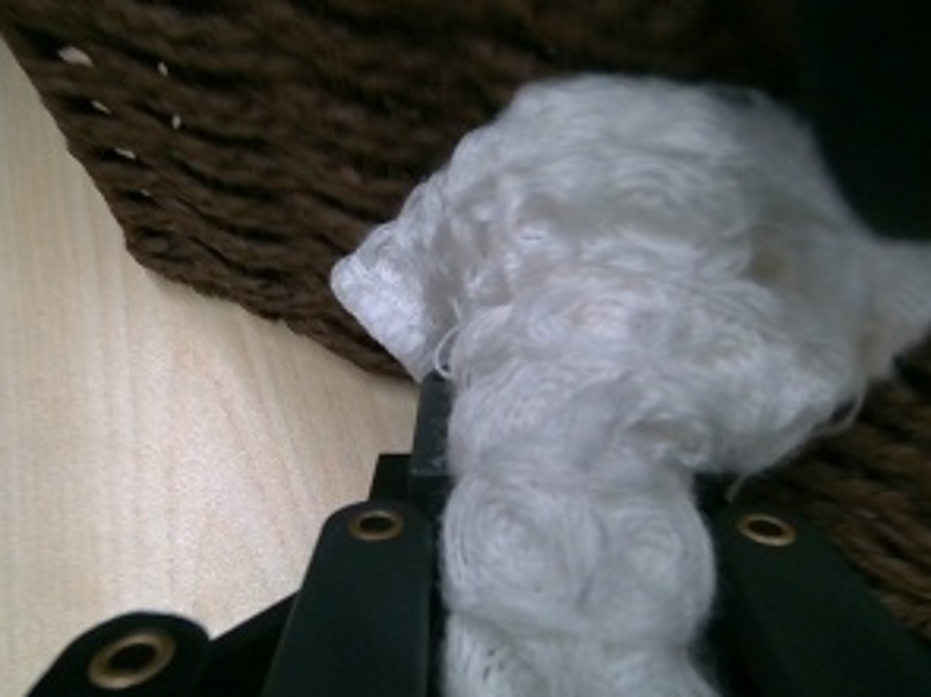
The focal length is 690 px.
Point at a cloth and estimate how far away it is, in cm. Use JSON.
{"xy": [616, 304], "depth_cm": 6.6}
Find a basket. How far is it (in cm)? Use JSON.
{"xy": [348, 115], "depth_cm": 9.0}
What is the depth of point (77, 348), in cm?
14.9
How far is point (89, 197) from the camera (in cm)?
16.7
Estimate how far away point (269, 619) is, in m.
0.071
